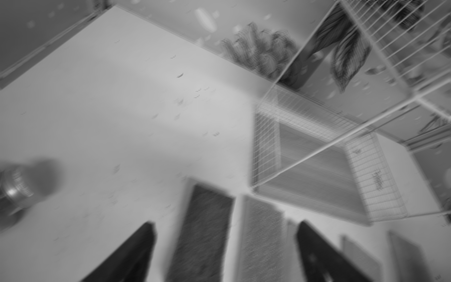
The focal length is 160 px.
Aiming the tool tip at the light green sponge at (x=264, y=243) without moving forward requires two inches right and six inches down.
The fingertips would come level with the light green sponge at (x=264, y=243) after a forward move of three inches.
